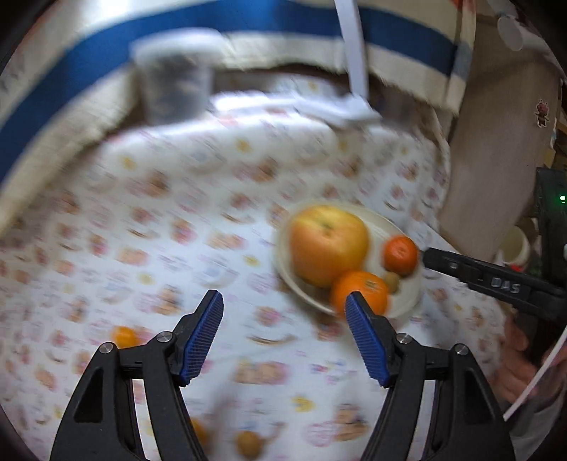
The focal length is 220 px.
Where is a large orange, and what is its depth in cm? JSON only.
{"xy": [329, 240], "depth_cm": 18.4}
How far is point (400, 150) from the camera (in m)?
0.30
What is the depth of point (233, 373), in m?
0.16
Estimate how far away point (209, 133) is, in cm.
20.4
